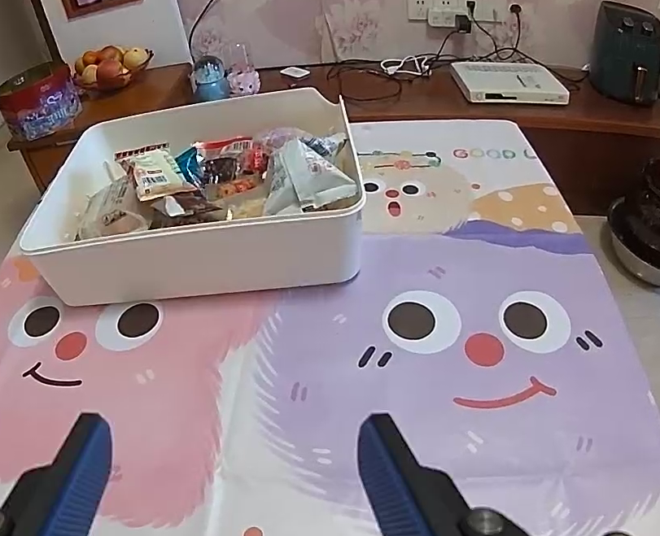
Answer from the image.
Taking 300 centimeters as the threshold, is the spot at pixel [93, 24] beyond it from the camera?
[a] Yes
[b] No
[b] No
Which is farther out, the spot at pixel [80, 444] or the spot at pixel [343, 516]?
[a] the spot at pixel [343, 516]
[b] the spot at pixel [80, 444]
[a] the spot at pixel [343, 516]
camera to the spot at pixel [497, 242] distance pls
[a] 47.0 centimeters
[b] 71.5 centimeters
[c] 30.9 centimeters
[d] 108.8 centimeters
[a] 47.0 centimeters
which of the spot at pixel [544, 193] and the spot at pixel [527, 433] does the camera see from farther away
[a] the spot at pixel [544, 193]
[b] the spot at pixel [527, 433]
[a] the spot at pixel [544, 193]
Please report the distance between the lens and the spot at pixel [34, 488].
[a] 12.0 centimeters
[b] 7.6 centimeters
[b] 7.6 centimeters
